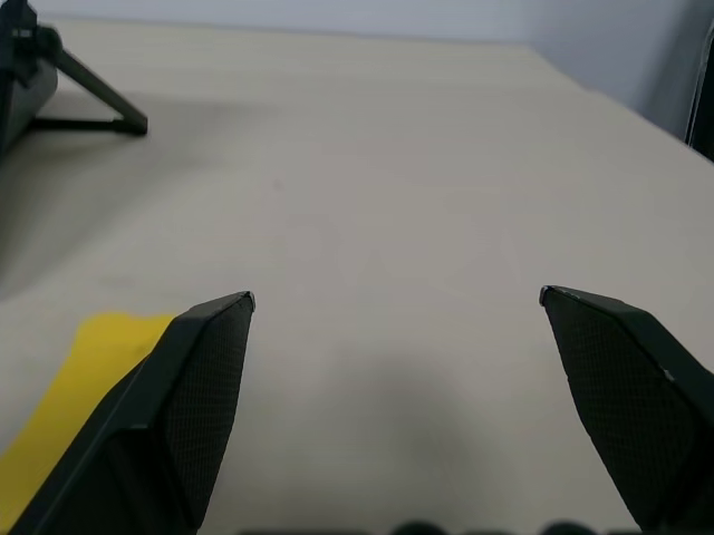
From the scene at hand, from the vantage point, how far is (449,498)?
0.383 ft

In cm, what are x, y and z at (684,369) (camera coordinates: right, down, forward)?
(4.9, 1.5, 6.4)

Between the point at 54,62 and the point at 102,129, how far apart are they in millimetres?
74

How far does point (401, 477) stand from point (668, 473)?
72 mm

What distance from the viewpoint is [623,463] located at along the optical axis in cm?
7.5

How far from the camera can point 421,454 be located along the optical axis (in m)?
0.127

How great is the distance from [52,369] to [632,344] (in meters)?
0.162

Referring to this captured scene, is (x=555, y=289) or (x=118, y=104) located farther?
(x=118, y=104)

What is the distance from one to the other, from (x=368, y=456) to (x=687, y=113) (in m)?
0.711

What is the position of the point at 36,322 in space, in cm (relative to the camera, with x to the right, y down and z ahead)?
(-11.5, 2.0, 15.9)

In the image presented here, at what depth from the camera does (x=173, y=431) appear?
0.062 metres

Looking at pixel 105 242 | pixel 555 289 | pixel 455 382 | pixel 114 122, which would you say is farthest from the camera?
pixel 114 122

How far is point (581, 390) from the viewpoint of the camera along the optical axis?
8.8 centimetres

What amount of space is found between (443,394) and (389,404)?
1.8cm

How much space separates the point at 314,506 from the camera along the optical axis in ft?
0.363

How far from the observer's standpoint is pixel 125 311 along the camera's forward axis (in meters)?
0.163

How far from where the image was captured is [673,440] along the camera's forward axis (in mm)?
63

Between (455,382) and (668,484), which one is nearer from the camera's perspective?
(668,484)

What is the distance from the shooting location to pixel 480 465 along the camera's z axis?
122 millimetres

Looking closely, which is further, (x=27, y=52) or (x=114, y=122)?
(x=114, y=122)

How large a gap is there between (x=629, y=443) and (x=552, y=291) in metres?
0.037

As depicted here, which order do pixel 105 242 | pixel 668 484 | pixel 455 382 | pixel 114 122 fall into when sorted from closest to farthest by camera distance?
pixel 668 484 < pixel 455 382 < pixel 105 242 < pixel 114 122

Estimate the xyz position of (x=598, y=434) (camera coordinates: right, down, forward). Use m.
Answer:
(0.047, 0.032, 0.083)
